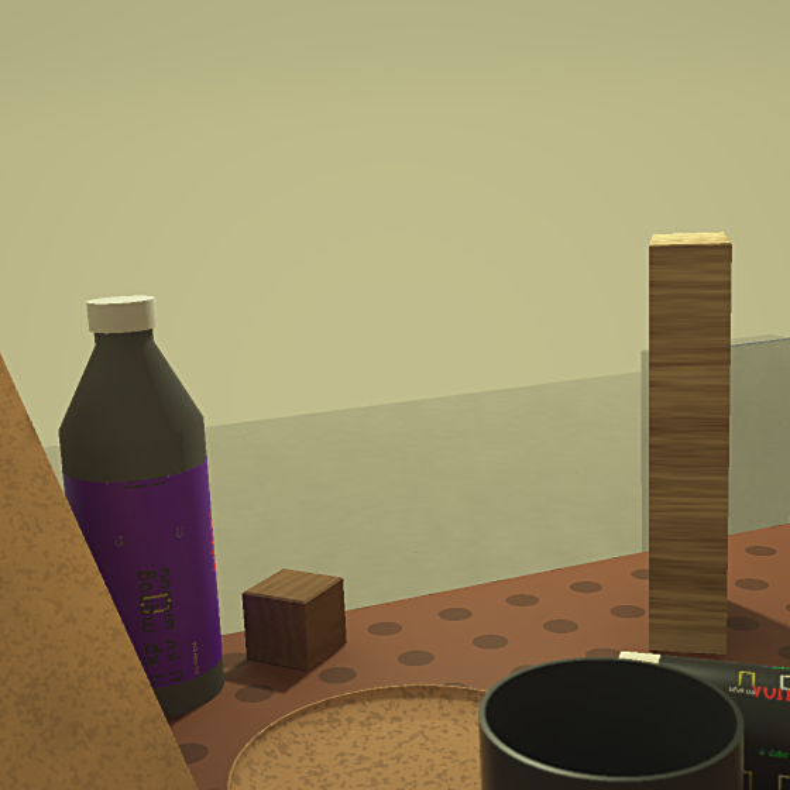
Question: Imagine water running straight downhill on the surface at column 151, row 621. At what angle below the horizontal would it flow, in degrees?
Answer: 90

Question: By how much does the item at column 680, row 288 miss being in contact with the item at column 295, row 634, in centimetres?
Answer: 15.3

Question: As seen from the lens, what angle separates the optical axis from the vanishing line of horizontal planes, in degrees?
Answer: 11

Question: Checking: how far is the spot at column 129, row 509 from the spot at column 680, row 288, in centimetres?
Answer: 26.8

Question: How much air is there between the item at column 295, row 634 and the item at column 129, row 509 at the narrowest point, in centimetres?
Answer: 1.6

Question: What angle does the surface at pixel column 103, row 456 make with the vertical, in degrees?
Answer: 0

